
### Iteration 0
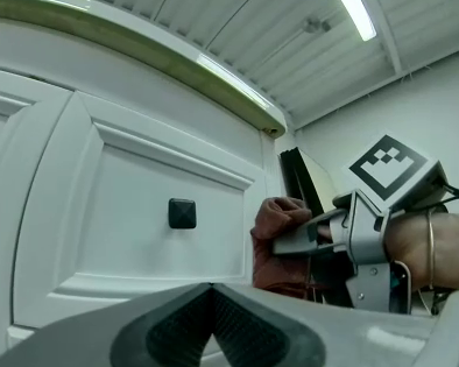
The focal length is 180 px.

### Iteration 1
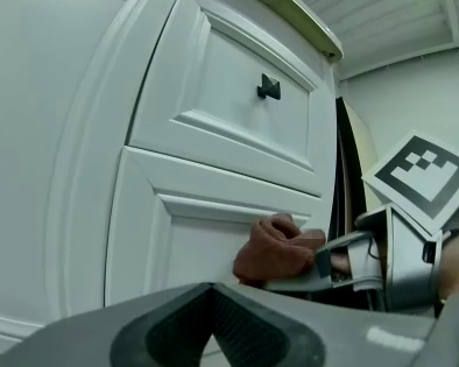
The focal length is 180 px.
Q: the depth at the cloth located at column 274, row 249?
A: about 0.134 meters
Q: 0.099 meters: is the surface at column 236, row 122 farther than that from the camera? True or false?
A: true
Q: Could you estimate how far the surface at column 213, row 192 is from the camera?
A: about 0.167 meters
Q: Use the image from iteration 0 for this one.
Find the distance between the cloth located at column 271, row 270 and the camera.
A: about 0.193 meters
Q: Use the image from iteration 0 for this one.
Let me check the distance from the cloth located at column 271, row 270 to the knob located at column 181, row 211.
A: about 0.128 meters
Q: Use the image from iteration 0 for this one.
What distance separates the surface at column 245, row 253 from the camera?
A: about 0.230 meters
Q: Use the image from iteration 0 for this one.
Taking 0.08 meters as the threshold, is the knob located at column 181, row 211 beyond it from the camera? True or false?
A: true
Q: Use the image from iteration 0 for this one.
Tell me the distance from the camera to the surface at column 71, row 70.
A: about 0.135 meters
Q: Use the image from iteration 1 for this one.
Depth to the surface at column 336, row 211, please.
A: about 1.604 meters
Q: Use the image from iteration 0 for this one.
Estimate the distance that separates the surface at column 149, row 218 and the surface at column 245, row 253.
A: about 0.137 meters
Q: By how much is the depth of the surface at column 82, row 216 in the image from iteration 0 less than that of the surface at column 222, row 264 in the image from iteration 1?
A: 0.062 meters
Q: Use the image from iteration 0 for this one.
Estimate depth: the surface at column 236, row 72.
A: about 2.250 meters
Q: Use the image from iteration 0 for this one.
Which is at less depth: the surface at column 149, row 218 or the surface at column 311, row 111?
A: the surface at column 149, row 218
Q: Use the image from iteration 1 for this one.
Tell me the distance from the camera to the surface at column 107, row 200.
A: about 0.117 meters
